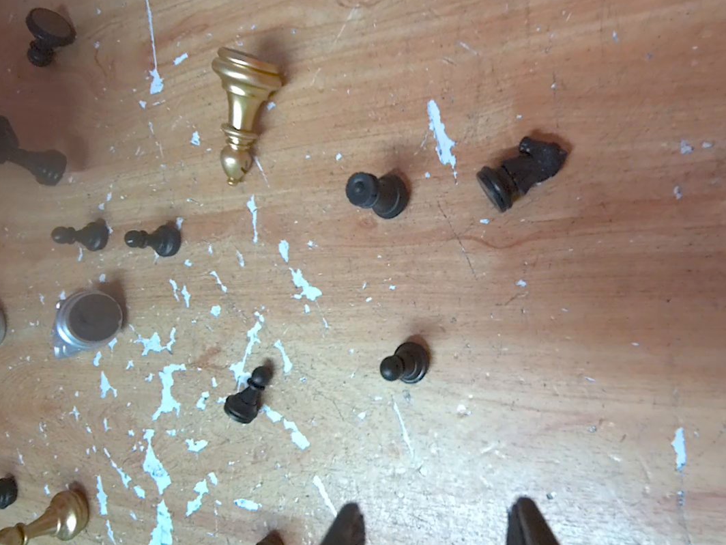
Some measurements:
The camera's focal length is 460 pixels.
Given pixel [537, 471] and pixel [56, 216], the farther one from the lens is pixel [56, 216].
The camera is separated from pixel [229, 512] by 24.6 centimetres.
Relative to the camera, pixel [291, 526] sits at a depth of 22.7 centimetres.
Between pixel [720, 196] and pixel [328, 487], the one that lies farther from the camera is pixel [328, 487].
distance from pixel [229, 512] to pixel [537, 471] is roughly 15.8 centimetres
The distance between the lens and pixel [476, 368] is 18.0 centimetres.
